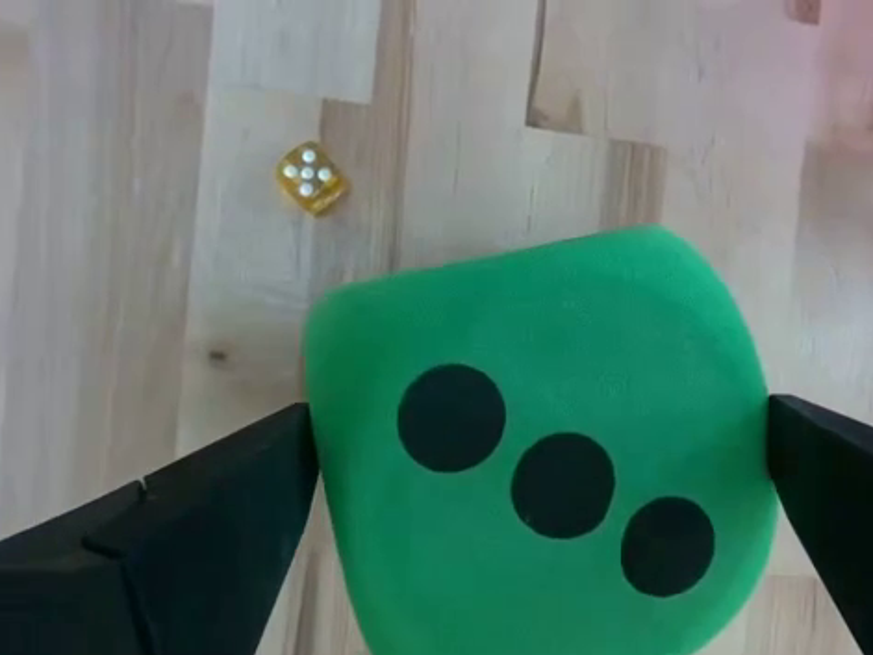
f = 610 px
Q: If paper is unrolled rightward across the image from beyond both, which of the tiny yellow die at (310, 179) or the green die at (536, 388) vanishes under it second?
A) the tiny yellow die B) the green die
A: B
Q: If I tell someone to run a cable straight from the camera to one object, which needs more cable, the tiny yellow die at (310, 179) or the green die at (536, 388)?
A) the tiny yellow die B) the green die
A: A
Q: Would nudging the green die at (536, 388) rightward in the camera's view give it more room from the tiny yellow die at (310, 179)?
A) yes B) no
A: A
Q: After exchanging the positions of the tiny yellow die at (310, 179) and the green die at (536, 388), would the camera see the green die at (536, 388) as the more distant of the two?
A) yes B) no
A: A
